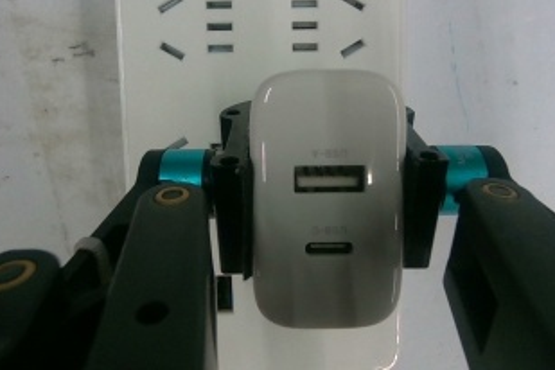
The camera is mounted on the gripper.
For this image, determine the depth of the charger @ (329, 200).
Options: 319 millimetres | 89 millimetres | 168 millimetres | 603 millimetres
89 millimetres
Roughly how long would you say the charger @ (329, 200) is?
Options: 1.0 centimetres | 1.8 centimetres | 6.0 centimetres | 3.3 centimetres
6.0 centimetres
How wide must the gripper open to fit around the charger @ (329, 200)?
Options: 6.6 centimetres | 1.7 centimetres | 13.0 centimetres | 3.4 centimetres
3.4 centimetres
